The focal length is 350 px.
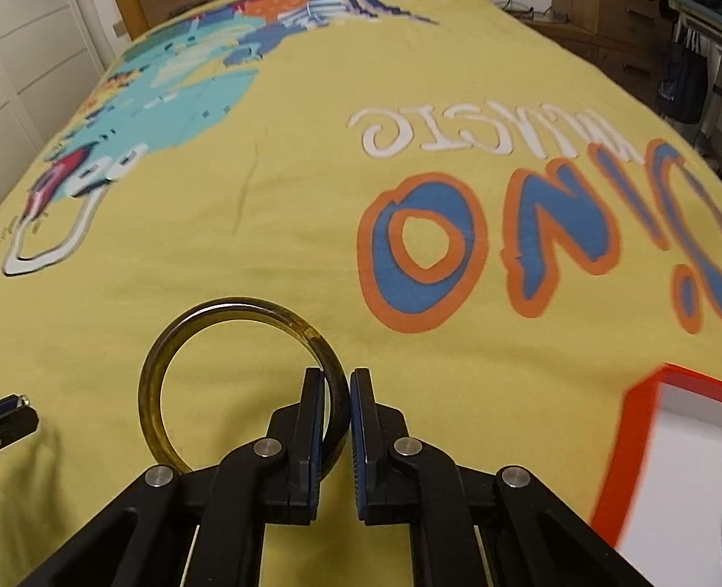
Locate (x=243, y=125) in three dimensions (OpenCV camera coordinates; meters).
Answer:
(-0.127, -0.186, 0.341)

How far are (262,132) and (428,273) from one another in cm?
24.0

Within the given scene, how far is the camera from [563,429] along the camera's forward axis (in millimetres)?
140

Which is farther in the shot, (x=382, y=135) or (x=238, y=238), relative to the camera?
(x=382, y=135)

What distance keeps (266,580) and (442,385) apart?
126 millimetres

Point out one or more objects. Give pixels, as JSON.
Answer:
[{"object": "amber bangle", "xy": [192, 344]}, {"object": "red-rimmed white jewelry box", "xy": [635, 446]}]

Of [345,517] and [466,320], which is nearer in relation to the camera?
[345,517]

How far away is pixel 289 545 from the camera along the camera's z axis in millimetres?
124

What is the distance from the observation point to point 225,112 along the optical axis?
0.377 m

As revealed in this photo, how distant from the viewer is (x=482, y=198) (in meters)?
0.223

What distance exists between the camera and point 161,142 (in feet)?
1.173

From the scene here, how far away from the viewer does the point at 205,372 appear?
0.578 feet

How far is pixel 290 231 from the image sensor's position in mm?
227

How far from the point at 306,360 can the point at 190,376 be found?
0.068 metres

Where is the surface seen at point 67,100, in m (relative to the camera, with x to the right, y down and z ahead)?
(-1.312, -0.882, 0.981)

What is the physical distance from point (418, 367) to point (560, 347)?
78mm

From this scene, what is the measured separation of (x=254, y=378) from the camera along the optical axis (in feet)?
0.564

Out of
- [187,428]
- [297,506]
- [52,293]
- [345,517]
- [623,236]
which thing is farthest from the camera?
[52,293]
